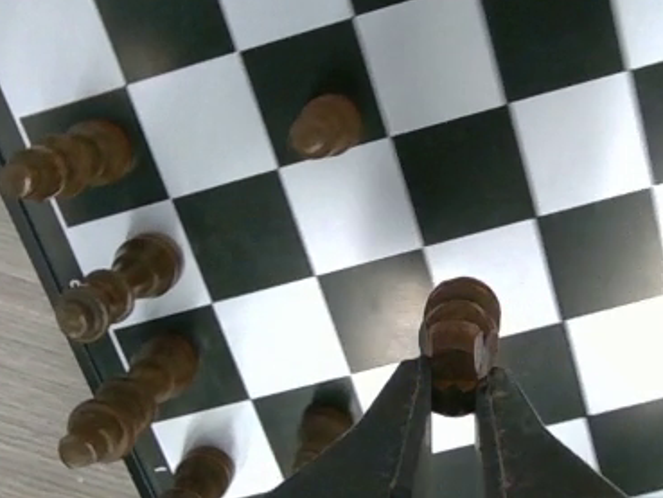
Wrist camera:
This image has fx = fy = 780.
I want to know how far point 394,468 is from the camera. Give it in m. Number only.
0.089
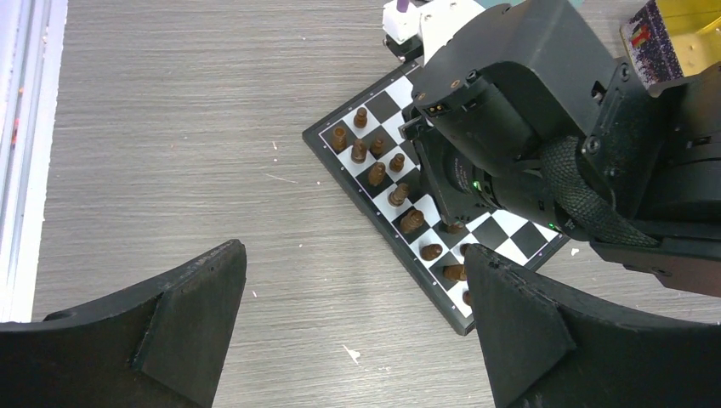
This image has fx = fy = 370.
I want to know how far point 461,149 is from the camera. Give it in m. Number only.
0.179
